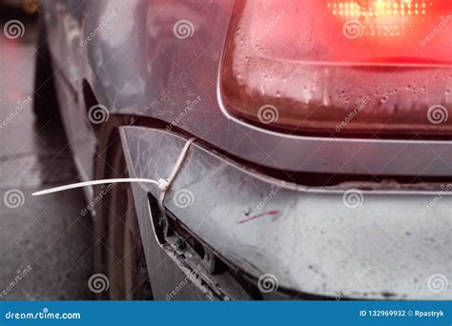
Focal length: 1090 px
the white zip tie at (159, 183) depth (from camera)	41 inches.
